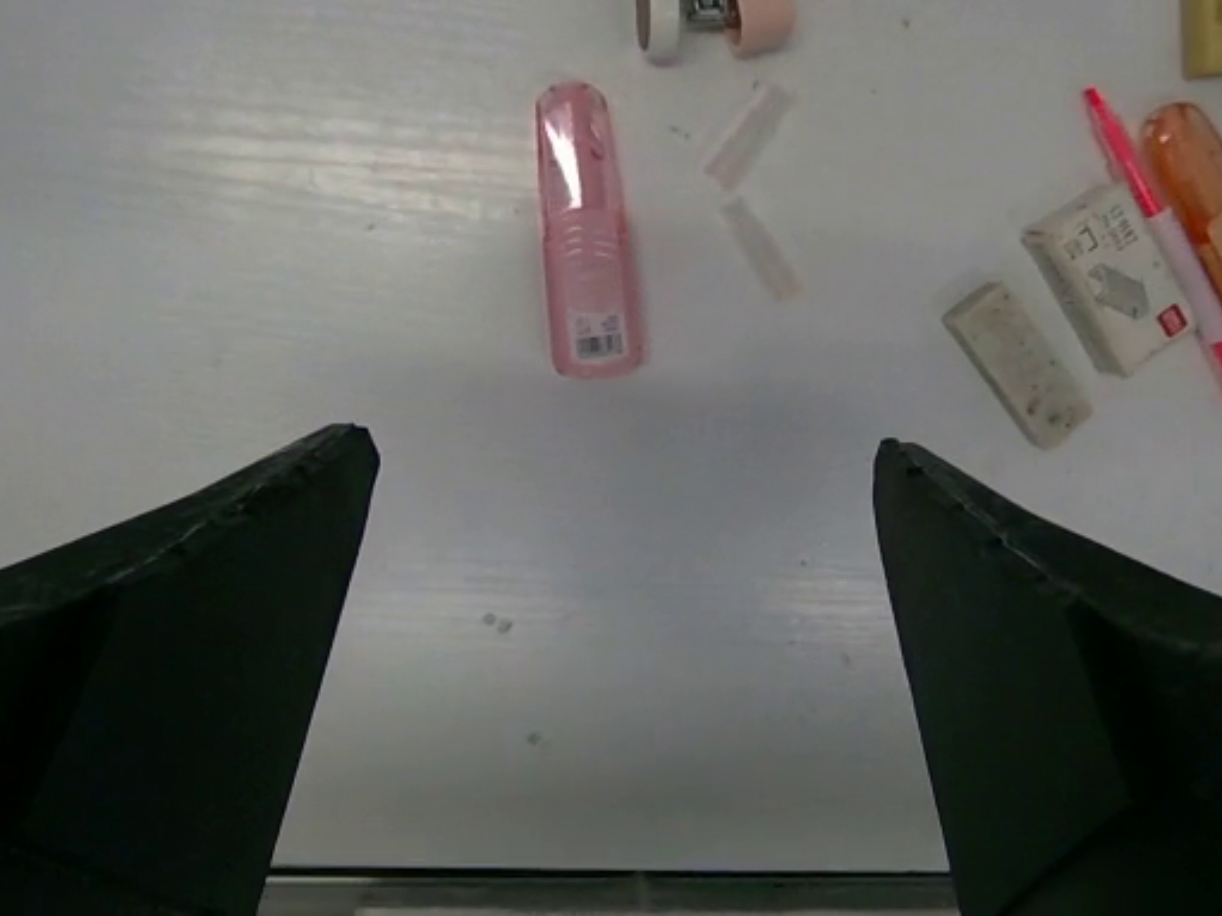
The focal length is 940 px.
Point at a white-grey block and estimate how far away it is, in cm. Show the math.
Position in the image: (993, 328)
Opposite edges: (969, 295), (1068, 432)
Span in pixels = √((1068 − 969)² + (432 − 295)²) = 169 px
Actual span ≈ 5.5 cm
Depth = focal length × actual span ÷ span in pixels = 940 × 5.5 ÷ 169 = 30.6 cm
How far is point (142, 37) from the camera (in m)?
0.257
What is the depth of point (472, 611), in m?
0.289
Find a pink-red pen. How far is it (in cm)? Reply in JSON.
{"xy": [1216, 331], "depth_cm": 30.1}
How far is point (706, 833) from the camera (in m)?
0.308
